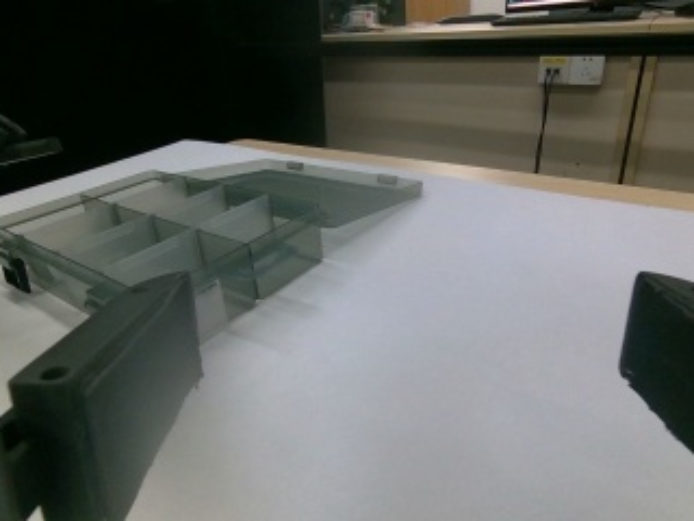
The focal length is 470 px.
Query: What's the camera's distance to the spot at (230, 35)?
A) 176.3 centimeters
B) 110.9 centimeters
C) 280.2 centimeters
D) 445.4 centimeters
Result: B
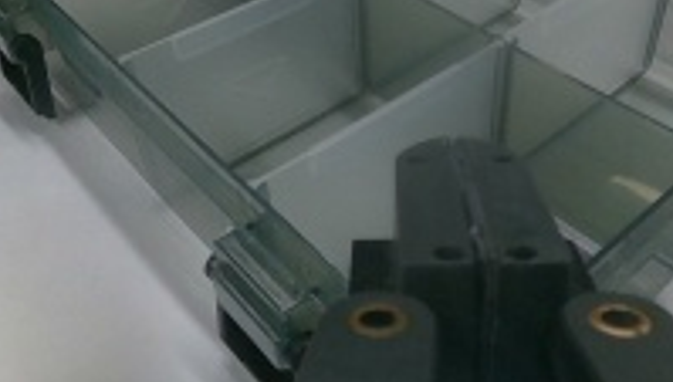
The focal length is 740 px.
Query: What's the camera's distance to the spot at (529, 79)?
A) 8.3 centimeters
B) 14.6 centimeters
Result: B
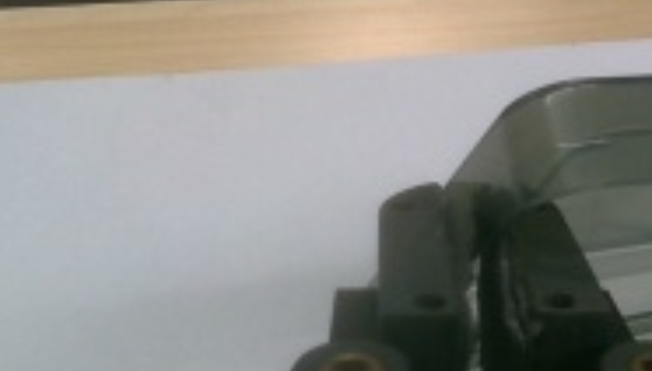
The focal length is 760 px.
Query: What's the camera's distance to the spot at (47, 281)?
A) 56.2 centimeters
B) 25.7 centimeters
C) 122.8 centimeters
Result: B
